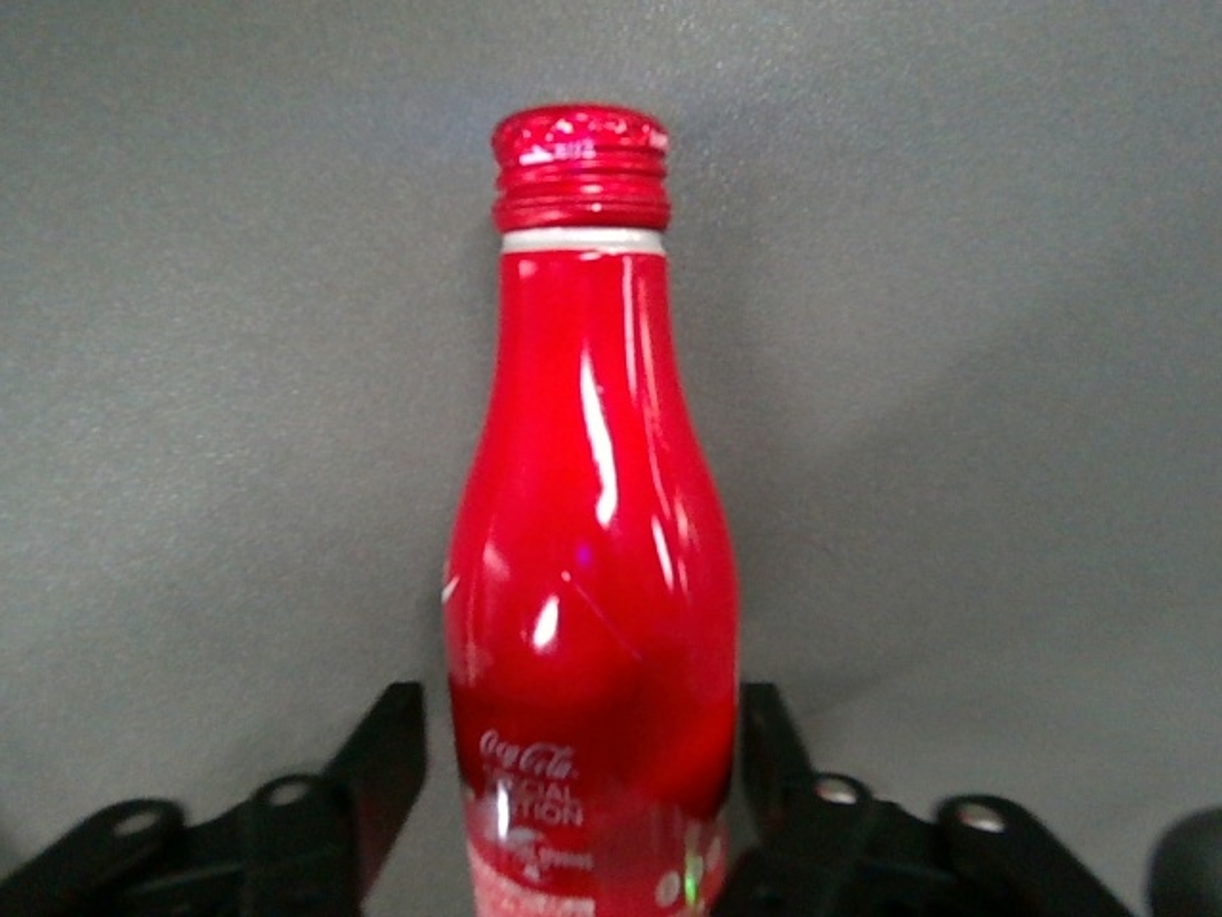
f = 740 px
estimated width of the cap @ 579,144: 0.7 inches.
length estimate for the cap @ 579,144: 1.1 inches.
